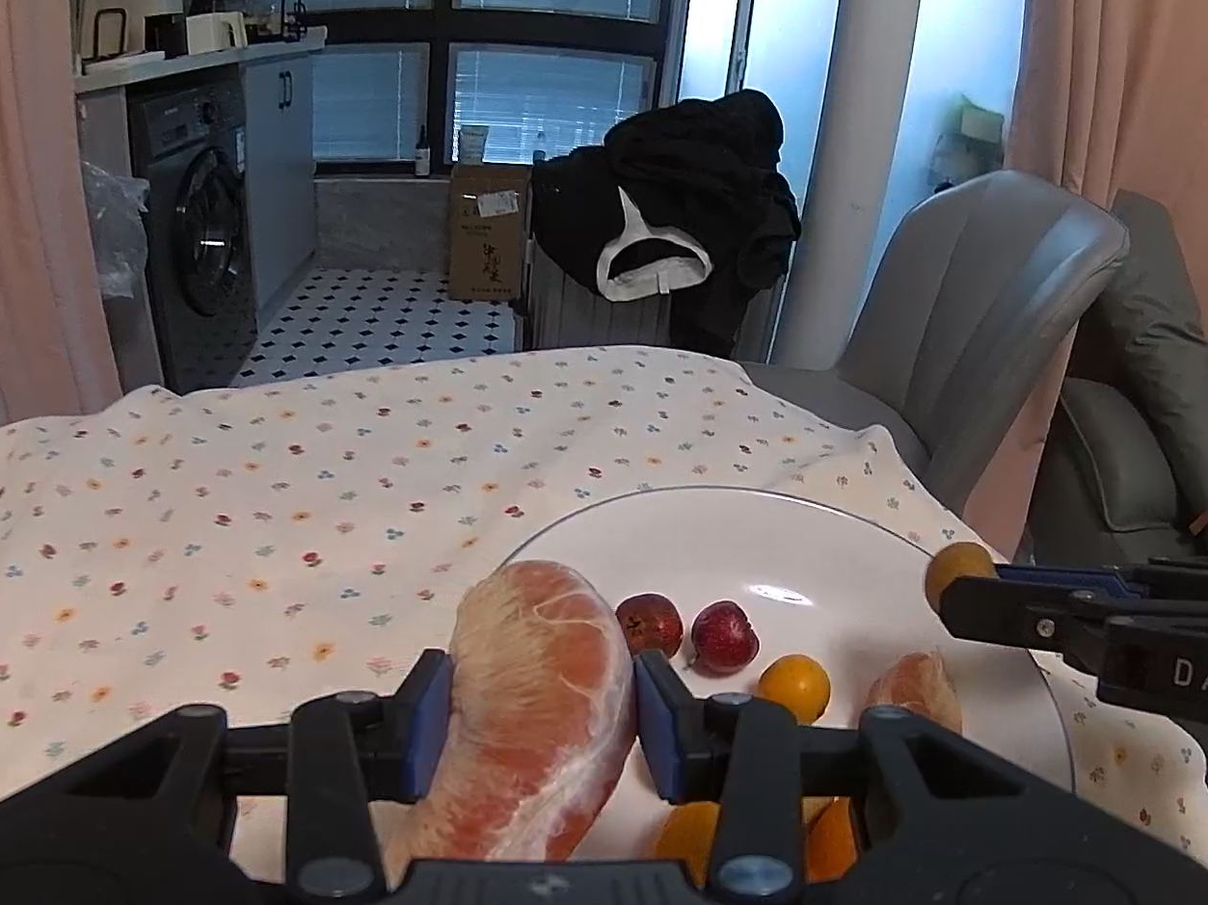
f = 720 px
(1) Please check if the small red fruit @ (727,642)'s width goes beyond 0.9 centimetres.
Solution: yes
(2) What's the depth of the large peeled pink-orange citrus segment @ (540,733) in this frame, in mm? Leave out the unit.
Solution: 117
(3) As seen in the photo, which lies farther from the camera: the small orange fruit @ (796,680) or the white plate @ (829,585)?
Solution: white plate
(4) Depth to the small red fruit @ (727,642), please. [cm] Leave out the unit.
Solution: 23.5
